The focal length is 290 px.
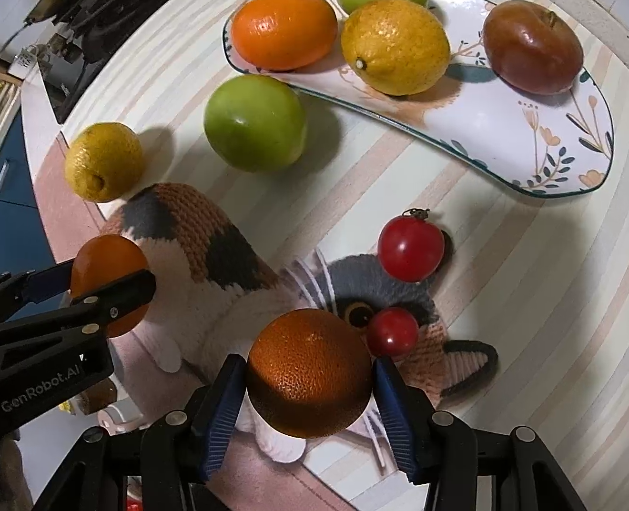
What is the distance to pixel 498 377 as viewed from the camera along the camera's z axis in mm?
128

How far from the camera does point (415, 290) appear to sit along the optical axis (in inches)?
5.68

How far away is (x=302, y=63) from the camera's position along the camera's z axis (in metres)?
0.15

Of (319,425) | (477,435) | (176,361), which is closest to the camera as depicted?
(477,435)

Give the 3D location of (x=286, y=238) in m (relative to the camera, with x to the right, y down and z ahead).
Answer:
(-0.016, -0.009, 0.163)

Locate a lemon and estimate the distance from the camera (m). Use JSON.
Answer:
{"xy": [395, 45], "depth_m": 0.107}

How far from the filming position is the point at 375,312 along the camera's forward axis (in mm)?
147

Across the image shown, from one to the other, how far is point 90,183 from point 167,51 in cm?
17.1

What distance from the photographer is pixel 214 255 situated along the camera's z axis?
17.2 centimetres

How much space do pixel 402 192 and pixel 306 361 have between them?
10.3 cm

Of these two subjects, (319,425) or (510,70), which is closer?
(319,425)

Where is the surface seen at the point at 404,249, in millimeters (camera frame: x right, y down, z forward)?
(39, -3, 124)

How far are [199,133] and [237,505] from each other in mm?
270

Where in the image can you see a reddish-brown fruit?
(532, 46)

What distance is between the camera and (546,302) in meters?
0.13

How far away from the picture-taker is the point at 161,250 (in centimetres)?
18.2

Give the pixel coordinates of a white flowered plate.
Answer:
(563, 148)

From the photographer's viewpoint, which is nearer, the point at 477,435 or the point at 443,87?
the point at 477,435

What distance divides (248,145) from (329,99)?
0.158 feet

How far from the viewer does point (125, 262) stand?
0.14m
